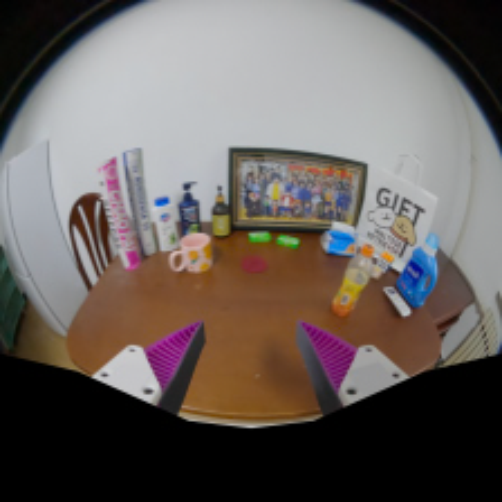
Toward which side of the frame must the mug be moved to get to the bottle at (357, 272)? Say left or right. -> right
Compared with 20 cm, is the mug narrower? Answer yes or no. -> yes
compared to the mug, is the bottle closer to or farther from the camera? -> closer
